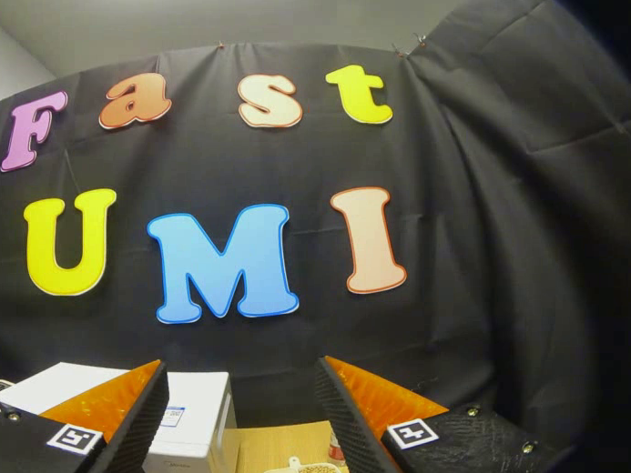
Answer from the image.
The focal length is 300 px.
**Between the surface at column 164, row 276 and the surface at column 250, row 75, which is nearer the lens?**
the surface at column 164, row 276

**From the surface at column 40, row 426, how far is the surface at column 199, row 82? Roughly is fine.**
approximately 93 cm

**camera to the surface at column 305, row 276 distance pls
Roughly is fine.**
approximately 68 cm

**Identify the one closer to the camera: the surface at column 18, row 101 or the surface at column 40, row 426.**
the surface at column 40, row 426

